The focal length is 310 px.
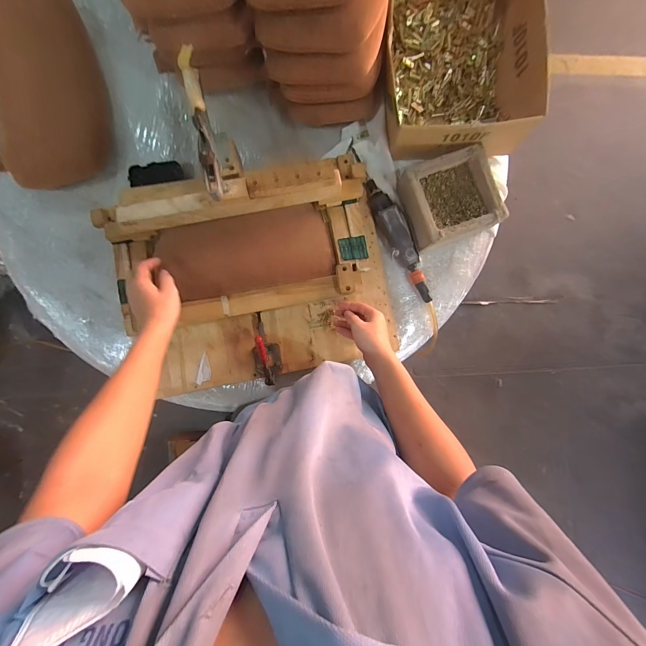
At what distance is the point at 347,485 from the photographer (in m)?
0.240

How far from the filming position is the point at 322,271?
623 millimetres

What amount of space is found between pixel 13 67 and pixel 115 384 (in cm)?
71.8

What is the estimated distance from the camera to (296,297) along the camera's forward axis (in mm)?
632

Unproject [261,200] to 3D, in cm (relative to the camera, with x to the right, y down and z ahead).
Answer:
(-11.1, -22.2, 55.5)

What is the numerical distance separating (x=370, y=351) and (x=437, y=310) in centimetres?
24.9

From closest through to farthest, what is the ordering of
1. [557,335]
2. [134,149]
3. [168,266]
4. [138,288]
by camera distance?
[138,288] < [168,266] < [134,149] < [557,335]

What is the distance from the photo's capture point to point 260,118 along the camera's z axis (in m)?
0.683

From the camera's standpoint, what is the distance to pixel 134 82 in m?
0.672

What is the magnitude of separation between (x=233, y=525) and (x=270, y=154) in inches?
27.10

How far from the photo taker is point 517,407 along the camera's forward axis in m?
1.490

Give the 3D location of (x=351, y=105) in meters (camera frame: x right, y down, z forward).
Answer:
(0.058, -0.449, 0.630)

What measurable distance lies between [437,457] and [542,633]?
0.274m

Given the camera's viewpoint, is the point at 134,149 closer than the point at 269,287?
No

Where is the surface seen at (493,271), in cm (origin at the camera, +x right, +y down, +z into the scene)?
(85.8, -26.0, 154.0)

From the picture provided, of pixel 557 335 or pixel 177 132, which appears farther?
pixel 557 335

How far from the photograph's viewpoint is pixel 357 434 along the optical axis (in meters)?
0.353

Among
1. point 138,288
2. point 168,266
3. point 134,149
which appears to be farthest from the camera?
point 134,149

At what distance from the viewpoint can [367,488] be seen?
23.8cm

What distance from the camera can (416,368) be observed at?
1435mm

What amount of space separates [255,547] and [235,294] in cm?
48.8

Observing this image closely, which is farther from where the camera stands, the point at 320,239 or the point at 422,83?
the point at 422,83

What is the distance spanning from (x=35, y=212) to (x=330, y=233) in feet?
2.090
